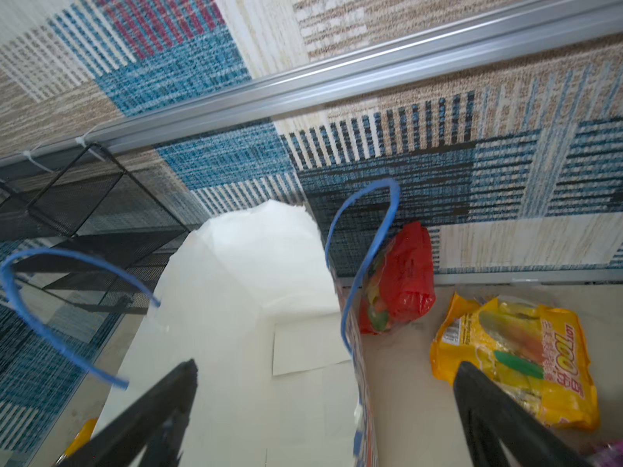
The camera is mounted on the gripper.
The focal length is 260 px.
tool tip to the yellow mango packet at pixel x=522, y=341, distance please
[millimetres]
381
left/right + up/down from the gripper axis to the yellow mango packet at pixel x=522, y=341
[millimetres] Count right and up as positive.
(268, -196)
